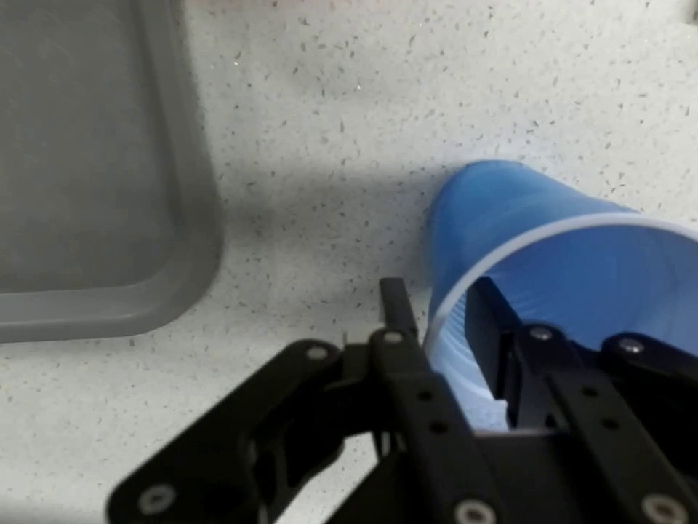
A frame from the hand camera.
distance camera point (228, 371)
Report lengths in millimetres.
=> 289 mm.
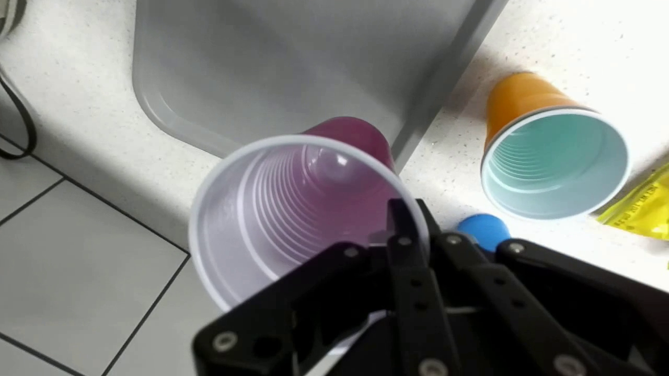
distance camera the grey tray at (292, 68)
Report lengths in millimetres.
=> 384 mm.
